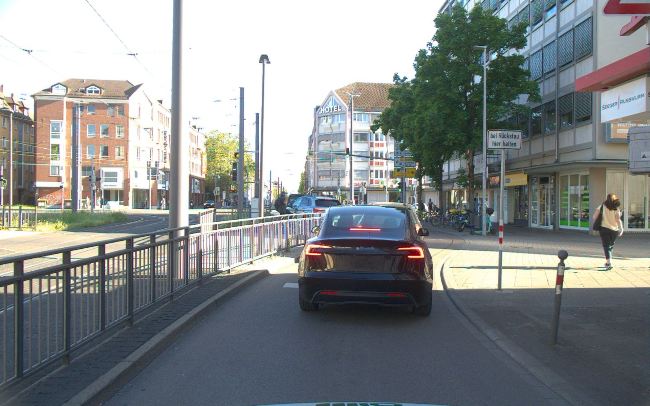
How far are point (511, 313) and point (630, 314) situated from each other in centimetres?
153

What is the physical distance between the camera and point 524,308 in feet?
25.4

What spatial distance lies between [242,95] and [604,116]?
19228mm

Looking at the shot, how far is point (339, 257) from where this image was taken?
6.89 m

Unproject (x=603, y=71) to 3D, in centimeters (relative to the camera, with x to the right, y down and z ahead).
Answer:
(442, -198, 886)

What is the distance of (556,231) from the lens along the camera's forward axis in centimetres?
2755

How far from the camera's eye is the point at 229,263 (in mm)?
10233

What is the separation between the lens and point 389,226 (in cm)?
697

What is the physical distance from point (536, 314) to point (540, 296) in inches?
65.2

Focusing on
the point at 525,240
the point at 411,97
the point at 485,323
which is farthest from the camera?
the point at 411,97

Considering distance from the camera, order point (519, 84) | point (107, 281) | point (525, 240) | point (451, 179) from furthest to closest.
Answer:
point (451, 179), point (519, 84), point (525, 240), point (107, 281)

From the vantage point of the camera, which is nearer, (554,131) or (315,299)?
(315,299)

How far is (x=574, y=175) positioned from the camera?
2931 centimetres

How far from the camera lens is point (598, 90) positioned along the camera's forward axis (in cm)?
952

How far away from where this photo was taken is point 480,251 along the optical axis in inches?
661

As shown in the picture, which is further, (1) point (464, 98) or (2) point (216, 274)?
(1) point (464, 98)

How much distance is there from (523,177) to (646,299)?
2275cm

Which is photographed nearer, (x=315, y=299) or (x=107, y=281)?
(x=107, y=281)

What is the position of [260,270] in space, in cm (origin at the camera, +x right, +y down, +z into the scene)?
(-139, 133, 1083)

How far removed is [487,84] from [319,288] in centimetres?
2355

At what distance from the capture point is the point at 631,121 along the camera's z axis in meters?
9.21

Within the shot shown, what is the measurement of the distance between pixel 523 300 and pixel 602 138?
20174 millimetres

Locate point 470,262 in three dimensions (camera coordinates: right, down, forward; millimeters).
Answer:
(3536, 1506, 13786)
